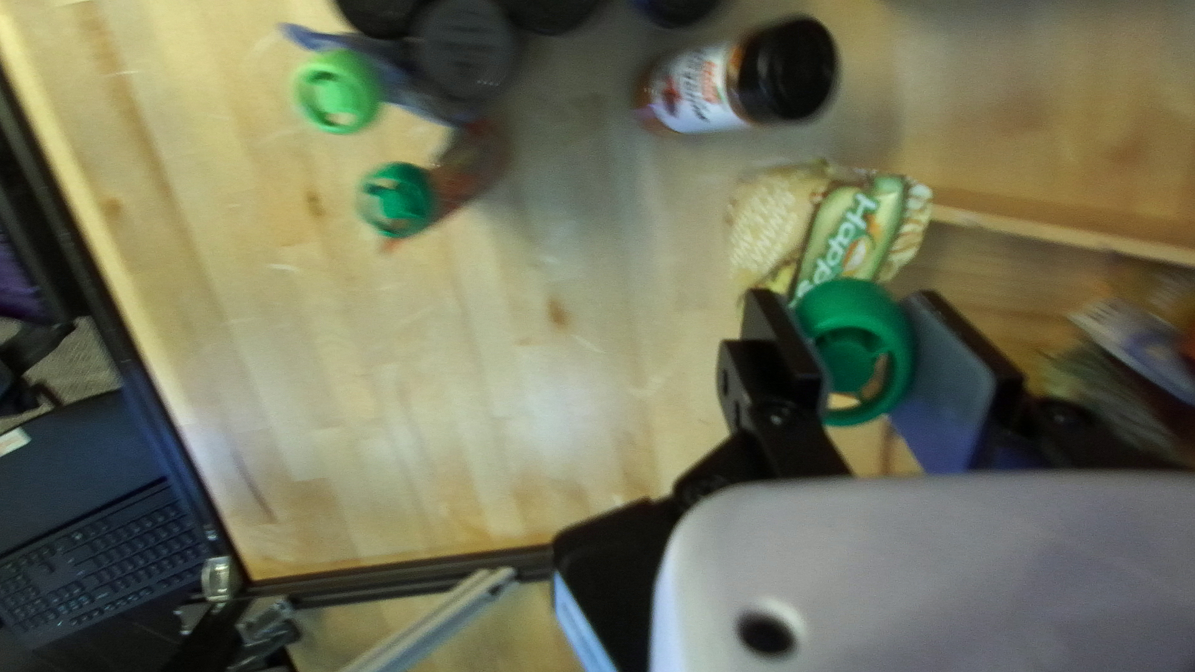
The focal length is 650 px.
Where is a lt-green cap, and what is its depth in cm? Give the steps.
Pixel: (338, 87)
Edge pixels: (300, 110), (375, 73)
Apparent size = sqrt((375 - 300)**2 + (110 - 73)**2) = 84 px
Physical size ~ 3.3 cm
Depth = focal length * physical size / apparent size = 650 * 3.3 / 84 = 25.5 cm
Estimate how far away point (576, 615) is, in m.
0.094
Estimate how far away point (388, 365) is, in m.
0.468
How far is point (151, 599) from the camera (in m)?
0.832
